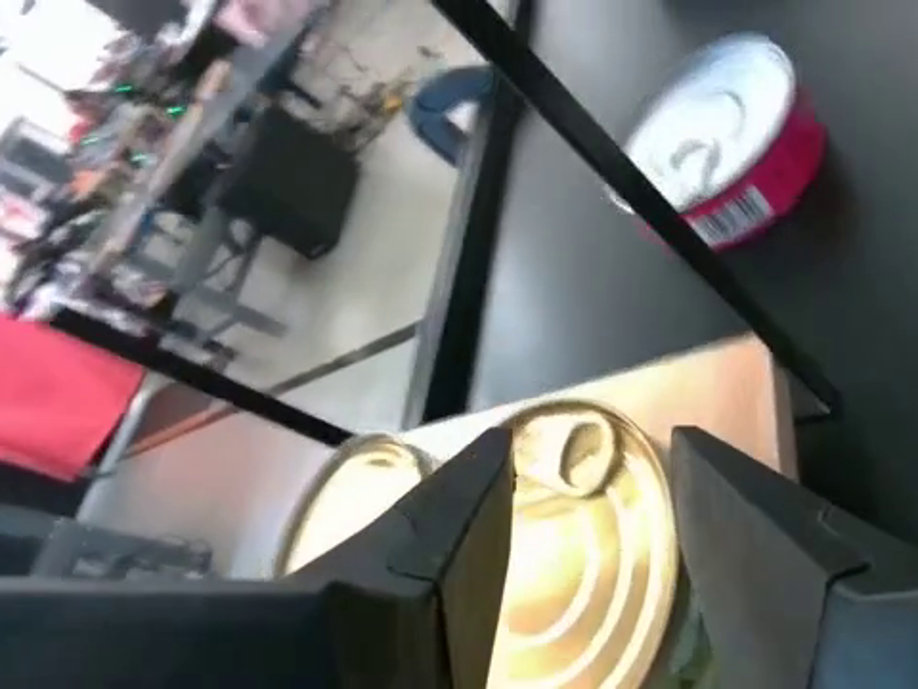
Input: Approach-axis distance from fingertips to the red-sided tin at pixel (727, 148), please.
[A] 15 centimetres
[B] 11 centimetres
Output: A
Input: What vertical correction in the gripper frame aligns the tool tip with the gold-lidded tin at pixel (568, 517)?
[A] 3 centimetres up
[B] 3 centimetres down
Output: B
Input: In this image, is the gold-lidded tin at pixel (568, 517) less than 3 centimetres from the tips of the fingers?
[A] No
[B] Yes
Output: A
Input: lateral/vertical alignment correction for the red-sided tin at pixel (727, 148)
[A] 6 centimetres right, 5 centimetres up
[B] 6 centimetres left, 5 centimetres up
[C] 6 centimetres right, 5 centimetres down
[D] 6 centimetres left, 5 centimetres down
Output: A
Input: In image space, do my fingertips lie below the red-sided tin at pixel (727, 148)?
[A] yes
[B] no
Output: A
